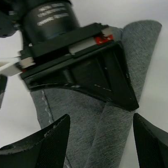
In order to align with the round black housing @ (50, 14), should the arm translate left or right?
Left

remaining TCP advance to the round black housing @ (50, 14)? Report lengths in inches. No need to be exact.
3 in

